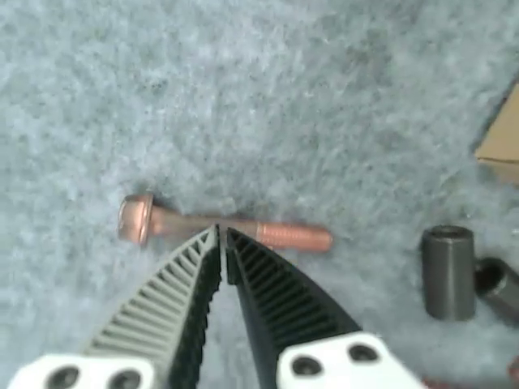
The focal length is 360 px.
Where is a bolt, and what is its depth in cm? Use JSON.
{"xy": [280, 234], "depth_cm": 13.0}
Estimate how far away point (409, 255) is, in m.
0.141
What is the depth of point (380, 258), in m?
0.140
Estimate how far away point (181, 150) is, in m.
0.127
